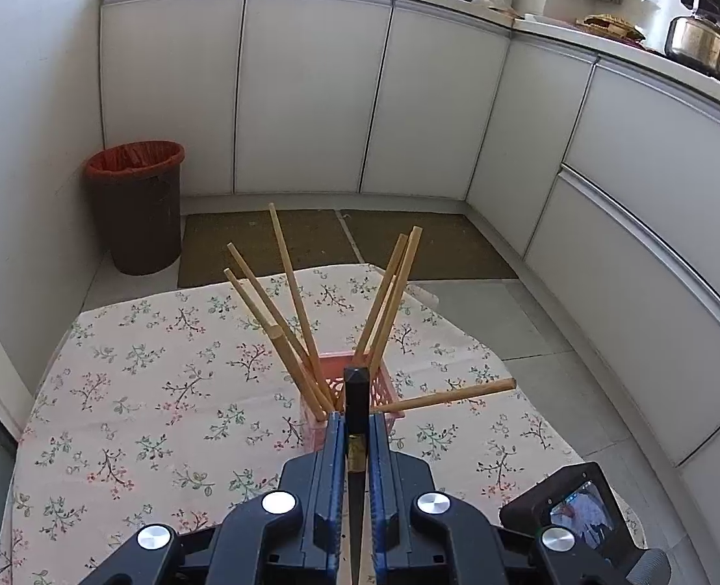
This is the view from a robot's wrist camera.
In terms of distance to the camera, which is greater: the counter @ 553,32 or the surface at 485,35?
Answer:
the surface at 485,35
Give the depth of the surface at 273,517 relative to the camera. (Unit: centimeters)
Answer:
6.9 cm
Check whether the surface at 700,334 lies at a greater depth than the surface at 164,472. Write 1 for yes and 0 for no.
Answer:
1
From where this photo was taken, how far away is the surface at 127,325, in centimeters?
Answer:
46.7 cm
